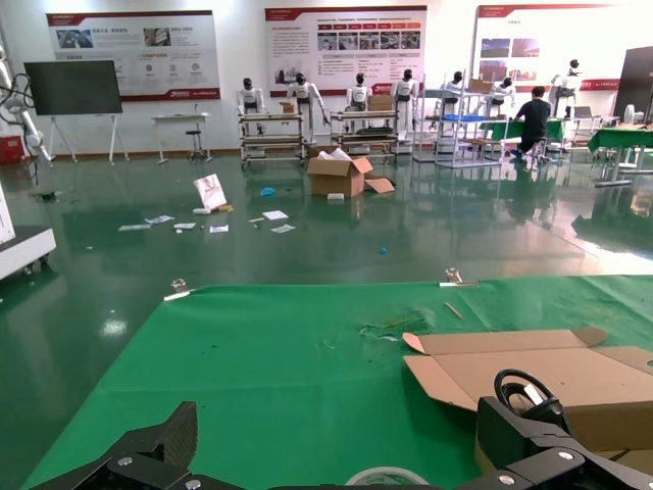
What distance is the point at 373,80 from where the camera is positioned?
19.137 feet

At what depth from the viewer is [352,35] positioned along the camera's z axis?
5624 millimetres

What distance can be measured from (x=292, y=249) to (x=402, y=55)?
4126 mm

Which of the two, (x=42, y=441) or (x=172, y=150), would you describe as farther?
(x=172, y=150)

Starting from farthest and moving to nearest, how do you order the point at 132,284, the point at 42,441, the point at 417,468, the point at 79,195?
the point at 79,195 → the point at 132,284 → the point at 42,441 → the point at 417,468

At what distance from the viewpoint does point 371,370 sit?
570mm

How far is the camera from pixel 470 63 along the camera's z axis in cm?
575.9

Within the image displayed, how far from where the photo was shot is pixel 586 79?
5.594m

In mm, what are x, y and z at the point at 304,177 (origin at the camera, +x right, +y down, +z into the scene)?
(-242, -831, 5063)

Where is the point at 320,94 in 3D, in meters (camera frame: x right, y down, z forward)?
(-0.041, -2.153, 5.795)

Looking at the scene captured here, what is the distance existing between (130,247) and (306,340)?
107.61 inches

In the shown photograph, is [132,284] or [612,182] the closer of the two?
[132,284]

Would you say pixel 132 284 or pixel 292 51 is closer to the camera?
pixel 132 284

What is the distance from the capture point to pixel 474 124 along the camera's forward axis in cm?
522.3

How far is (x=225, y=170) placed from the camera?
5.359m

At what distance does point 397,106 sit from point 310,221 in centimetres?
286.3

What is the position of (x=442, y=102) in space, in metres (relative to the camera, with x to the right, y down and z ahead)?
(1.599, -1.893, 5.379)

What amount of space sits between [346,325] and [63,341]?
172.9 centimetres

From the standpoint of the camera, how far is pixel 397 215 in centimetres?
362.8

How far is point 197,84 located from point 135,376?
19.013ft

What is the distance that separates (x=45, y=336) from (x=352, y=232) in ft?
7.134

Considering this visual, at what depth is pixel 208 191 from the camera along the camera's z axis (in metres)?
3.695

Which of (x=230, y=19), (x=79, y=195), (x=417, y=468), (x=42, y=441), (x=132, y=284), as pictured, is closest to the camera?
(x=417, y=468)
